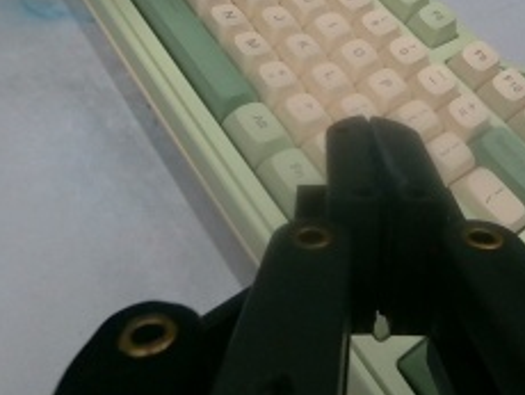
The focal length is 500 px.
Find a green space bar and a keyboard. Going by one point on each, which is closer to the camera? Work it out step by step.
Green space bar: pixel (213, 74), depth ≈ 18.9 cm
Keyboard: pixel (279, 33), depth ≈ 21.0 cm
Depths: 18.9 < 21.0
Closer to the camera: green space bar
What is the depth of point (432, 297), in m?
0.079
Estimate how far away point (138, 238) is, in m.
0.172
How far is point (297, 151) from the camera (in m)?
0.175
